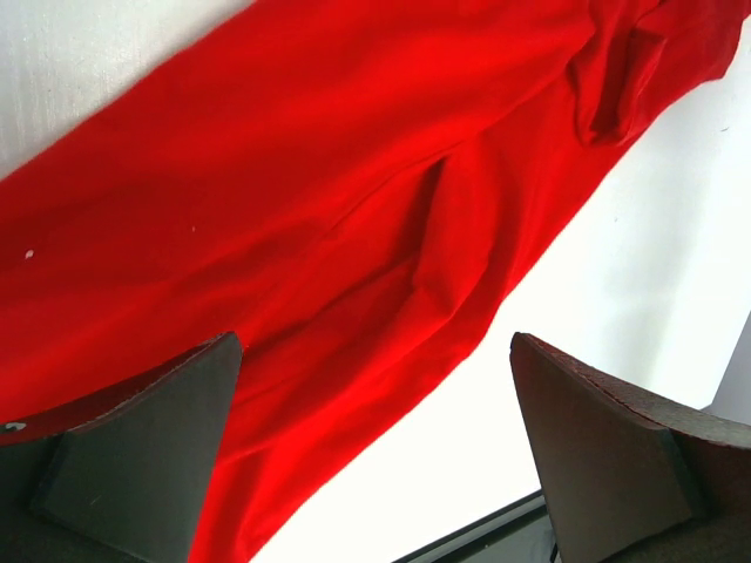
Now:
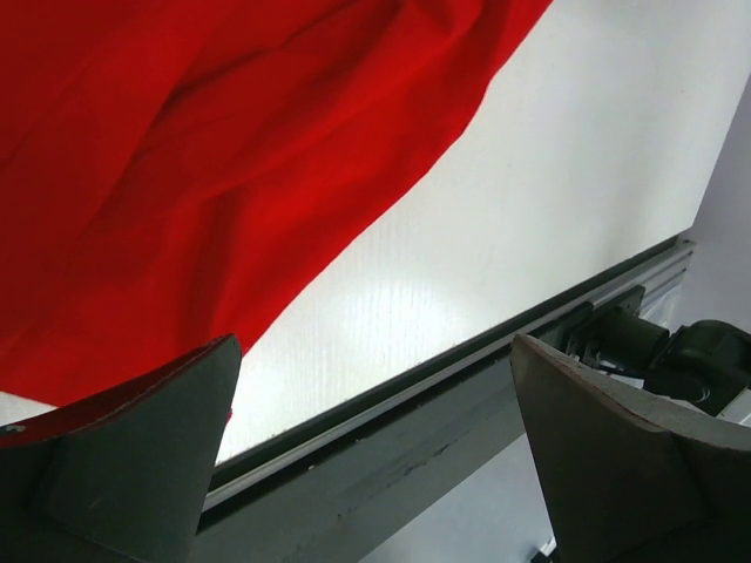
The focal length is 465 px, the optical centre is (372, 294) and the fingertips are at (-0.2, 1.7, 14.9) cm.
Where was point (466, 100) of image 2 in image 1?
[471, 333]
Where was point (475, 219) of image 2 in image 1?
[476, 424]
